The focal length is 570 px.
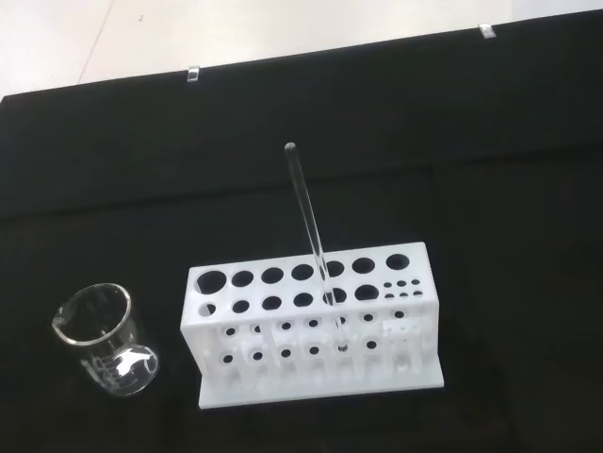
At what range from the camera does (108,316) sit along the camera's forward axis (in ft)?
1.829

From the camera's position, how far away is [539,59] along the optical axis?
2.932 feet

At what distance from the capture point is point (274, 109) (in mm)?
892

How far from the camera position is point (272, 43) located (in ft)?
8.189

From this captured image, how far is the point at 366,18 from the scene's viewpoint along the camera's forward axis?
2.542 meters

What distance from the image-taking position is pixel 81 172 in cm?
83.9

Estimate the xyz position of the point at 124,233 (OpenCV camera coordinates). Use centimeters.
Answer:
(-22.9, 0.8, 73.6)

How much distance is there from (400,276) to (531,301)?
0.163 metres

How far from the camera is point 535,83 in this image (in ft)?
2.791

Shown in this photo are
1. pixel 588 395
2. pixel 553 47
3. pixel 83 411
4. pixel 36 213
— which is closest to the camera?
pixel 588 395

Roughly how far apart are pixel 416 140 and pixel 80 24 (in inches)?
102.22

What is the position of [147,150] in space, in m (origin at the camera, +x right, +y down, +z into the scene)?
(-0.233, -0.114, 0.859)

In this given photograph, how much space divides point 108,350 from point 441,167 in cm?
46.1

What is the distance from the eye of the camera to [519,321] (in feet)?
1.874

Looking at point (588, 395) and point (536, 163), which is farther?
point (536, 163)

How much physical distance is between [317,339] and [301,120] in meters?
0.422

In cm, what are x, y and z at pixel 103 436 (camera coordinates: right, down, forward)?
(-18.8, 19.6, 54.3)

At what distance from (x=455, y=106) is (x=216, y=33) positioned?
2022 mm

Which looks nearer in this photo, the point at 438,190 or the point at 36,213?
the point at 438,190

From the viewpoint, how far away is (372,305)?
49.7cm

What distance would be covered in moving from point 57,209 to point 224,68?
384 mm

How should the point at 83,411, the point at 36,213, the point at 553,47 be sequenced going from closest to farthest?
the point at 83,411, the point at 36,213, the point at 553,47

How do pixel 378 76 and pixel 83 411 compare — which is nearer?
pixel 83 411
